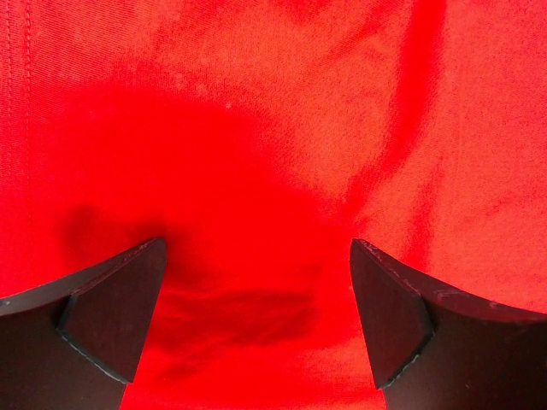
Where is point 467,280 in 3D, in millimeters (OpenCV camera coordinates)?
(110, 40, 183)

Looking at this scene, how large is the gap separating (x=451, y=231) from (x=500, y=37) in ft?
0.299

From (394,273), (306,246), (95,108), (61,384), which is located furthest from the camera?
(306,246)

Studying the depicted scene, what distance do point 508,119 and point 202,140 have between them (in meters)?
0.144

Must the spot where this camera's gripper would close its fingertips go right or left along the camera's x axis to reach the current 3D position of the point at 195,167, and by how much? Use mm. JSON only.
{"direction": "left", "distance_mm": 24}

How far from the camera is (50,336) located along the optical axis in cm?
7.4

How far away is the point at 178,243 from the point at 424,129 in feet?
0.394

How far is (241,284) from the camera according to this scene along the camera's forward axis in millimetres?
148

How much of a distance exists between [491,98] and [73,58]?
0.177 metres

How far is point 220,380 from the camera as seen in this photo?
0.165 meters

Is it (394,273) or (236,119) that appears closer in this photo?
(394,273)

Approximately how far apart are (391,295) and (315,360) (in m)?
0.093

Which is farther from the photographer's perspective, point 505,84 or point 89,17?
point 505,84

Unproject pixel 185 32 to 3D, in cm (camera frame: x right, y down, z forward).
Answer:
(-3.0, -6.5, 12.2)

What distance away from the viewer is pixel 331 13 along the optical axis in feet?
0.426

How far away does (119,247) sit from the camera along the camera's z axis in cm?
13.7

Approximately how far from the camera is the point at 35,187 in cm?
12.8

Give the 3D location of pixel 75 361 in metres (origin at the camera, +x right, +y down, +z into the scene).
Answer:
(-0.048, 0.039, 0.083)

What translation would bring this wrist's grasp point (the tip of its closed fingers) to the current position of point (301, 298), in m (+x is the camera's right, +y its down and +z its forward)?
(0.021, 0.026, 0.009)

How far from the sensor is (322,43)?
0.435 ft

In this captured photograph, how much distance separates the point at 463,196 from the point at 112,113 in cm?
16.5

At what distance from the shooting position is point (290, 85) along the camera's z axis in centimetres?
13.5

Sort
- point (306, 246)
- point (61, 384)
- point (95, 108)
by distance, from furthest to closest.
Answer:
point (306, 246) > point (95, 108) > point (61, 384)

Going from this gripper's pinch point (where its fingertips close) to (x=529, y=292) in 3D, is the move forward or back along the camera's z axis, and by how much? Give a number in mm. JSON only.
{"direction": "forward", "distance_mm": 46}

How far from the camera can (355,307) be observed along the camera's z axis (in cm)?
16.5

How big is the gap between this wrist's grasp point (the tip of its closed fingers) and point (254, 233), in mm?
9
